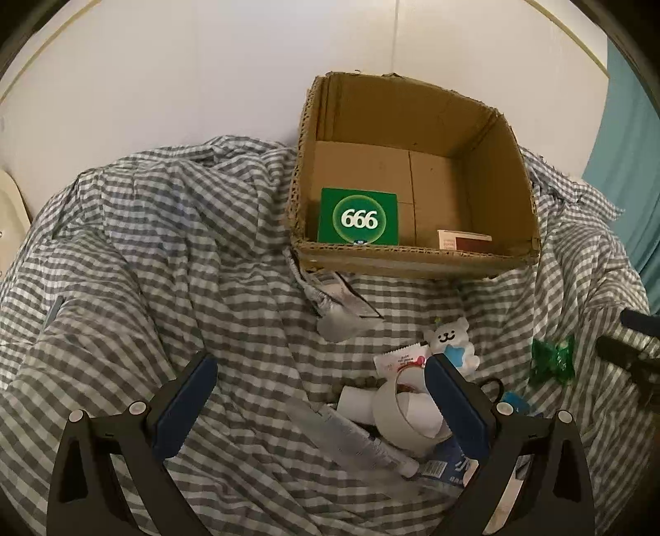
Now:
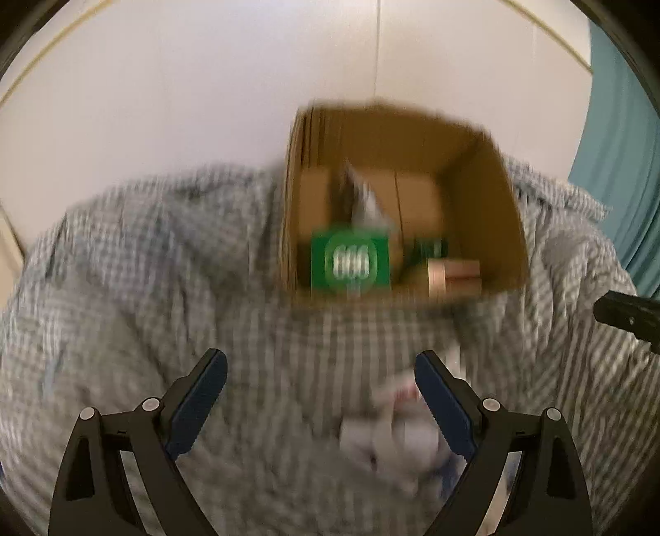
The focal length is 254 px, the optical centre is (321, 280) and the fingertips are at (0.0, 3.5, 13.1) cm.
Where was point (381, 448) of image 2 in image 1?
[381, 423]
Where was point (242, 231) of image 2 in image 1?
[254, 196]
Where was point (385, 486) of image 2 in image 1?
[382, 464]
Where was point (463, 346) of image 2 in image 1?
[470, 323]
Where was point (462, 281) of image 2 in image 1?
[473, 253]
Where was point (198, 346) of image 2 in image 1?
[197, 305]
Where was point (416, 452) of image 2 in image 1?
[417, 428]
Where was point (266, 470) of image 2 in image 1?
[255, 437]
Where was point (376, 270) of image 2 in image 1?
[385, 225]
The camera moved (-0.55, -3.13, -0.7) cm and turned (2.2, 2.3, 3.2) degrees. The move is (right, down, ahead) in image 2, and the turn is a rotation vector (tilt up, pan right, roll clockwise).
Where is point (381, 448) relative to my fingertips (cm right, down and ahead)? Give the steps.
In image 1: (381, 423)
Lens distortion: too large to triangulate
Depth ≈ 19.8 cm
Right of the camera ≈ 5.8 cm
Down from the camera ≈ 15.9 cm
From the fingertips = (right, down, depth) - fingertips = (5.8, 15.9, 19.8) - (0.0, 3.5, 13.1) = (5.8, 12.4, 6.7) cm
If I closed now, would that point be between the fingertips? no
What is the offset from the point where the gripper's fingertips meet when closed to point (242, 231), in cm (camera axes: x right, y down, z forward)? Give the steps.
In image 1: (254, 196)
Lens distortion: too large to triangulate
Depth ≈ 33.6 cm
Right of the camera ≈ -10.9 cm
Down from the camera ≈ -6.9 cm
From the fingertips = (right, down, depth) - fingertips = (-10.9, -6.9, 33.6) - (0.0, 3.5, 13.1) = (-10.9, -10.4, 20.5) cm
If I closed now, would that point be between the fingertips? no
